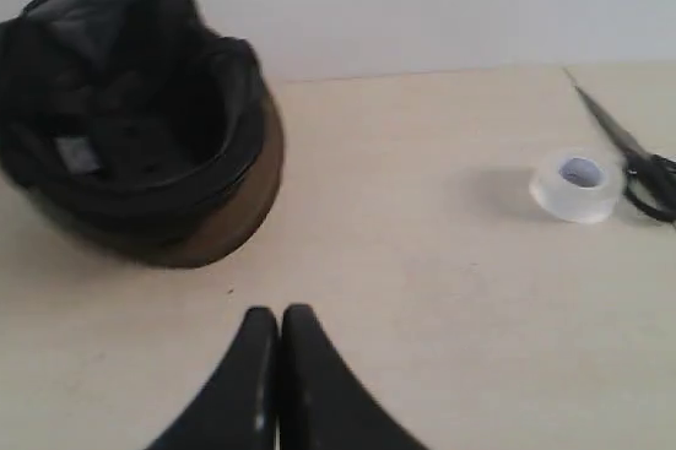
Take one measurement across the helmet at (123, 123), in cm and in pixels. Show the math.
Real size ≈ 23.0 cm
Edge pixels: (59, 225), (196, 7)
Size in pixels = √((196 − 59)² + (225 − 7)²) = 257 px
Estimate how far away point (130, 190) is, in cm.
43.6
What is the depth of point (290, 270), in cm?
52.3
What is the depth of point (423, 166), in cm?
61.1
